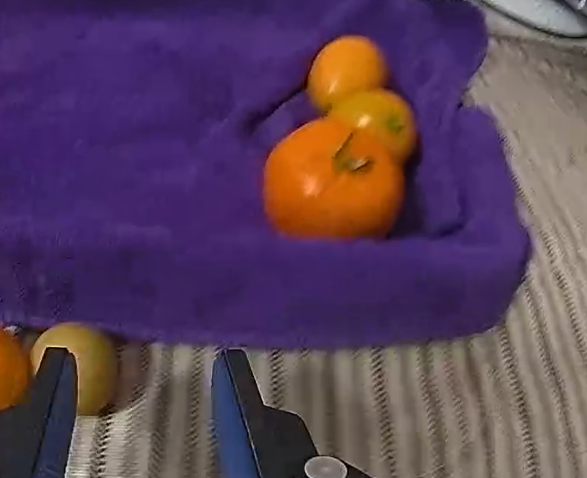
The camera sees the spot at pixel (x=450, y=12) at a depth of 11 in.
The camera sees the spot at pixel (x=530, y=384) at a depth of 7 in.
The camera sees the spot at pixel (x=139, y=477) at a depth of 5 in.
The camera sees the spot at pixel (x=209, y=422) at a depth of 6 in.
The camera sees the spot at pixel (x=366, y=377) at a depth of 6 in.
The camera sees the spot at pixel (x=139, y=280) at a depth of 6 in.
